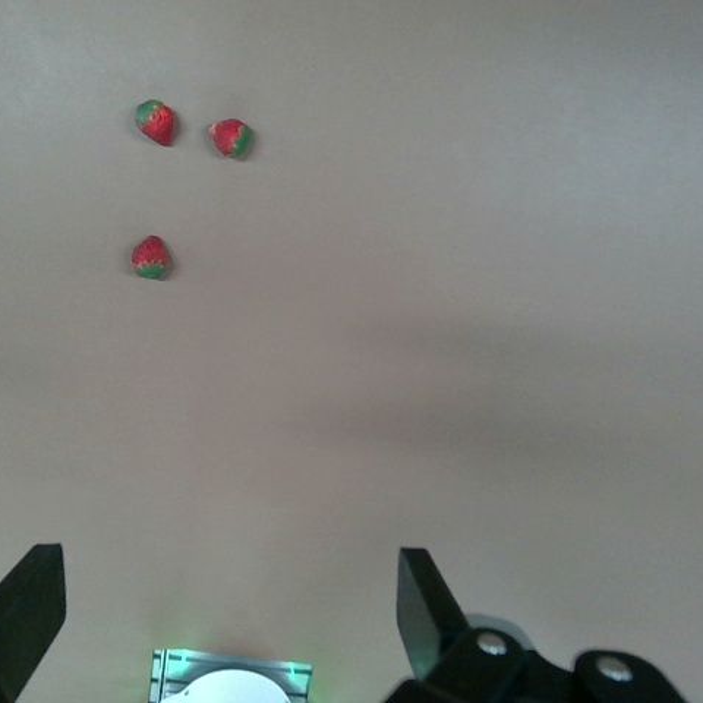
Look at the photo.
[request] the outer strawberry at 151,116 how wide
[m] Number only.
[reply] 0.031
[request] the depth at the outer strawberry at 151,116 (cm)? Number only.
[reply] 48.0
